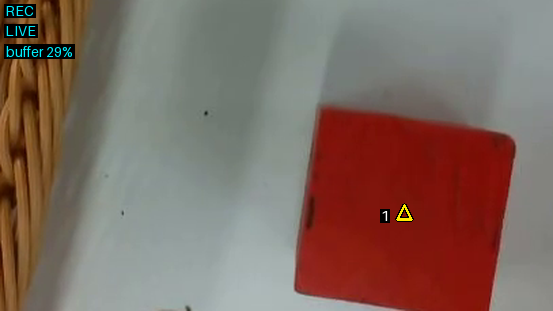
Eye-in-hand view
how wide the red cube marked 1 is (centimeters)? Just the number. 4.9
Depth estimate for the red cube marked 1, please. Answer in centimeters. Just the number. 20.9
